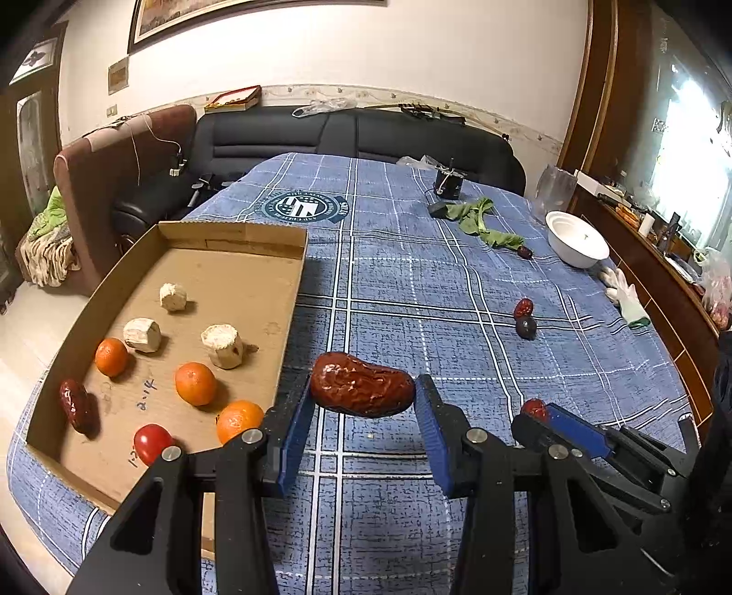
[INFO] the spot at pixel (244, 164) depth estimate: 1206 mm
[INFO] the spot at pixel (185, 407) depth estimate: 165 mm
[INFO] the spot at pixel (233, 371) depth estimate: 197 mm
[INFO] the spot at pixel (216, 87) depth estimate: 1162 mm
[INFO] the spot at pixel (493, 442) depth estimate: 71 mm
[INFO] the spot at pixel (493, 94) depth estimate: 1100 mm
